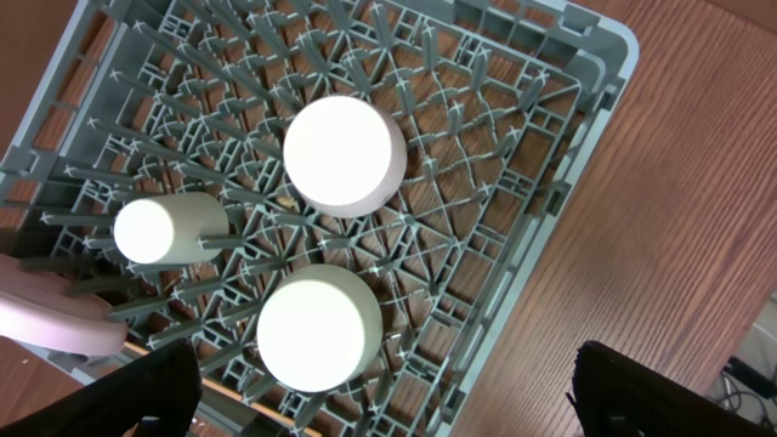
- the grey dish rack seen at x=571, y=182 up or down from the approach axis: down
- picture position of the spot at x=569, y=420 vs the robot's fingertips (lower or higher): lower
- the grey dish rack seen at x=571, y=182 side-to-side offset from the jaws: 0.149 m right
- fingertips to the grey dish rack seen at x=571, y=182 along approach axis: 0.229 m
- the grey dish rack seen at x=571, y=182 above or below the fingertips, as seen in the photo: above
